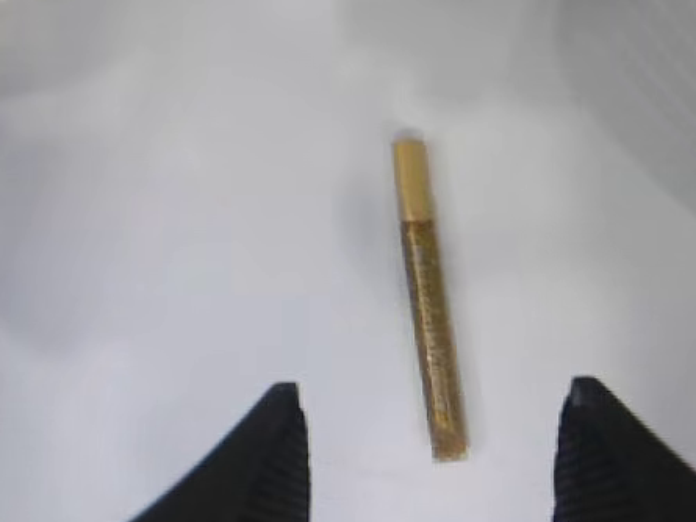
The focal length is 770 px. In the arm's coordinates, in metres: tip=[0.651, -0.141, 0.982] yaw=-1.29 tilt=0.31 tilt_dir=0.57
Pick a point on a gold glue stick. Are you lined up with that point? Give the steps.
Gold glue stick: pixel (429, 308)
Going straight down, the gripper lands at: (461, 245)
Error right in the image ≈ -0.012 m
Error up in the image ≈ -0.024 m
Image right, in the arm's axes = (cos(yaw), sin(yaw)) = (cos(-1.29), sin(-1.29)) = (0.277, -0.961)
Image up, in the arm's axes = (-sin(yaw), cos(yaw)) = (0.961, 0.277)
Move = error right × image right + error up × image up = -0.012 × (0.277, -0.961) + (-0.024) × (0.961, 0.277) = (-0.026, 0.005) m
Goal = tip + move = (0.651, -0.141) + (-0.026, 0.005) = (0.625, -0.136) m
Distance to move = √((-0.026)² + 0.005²) = 0.026 m
Lined up (within 0.02 m)? 0.026 ≥ 0.02, so no
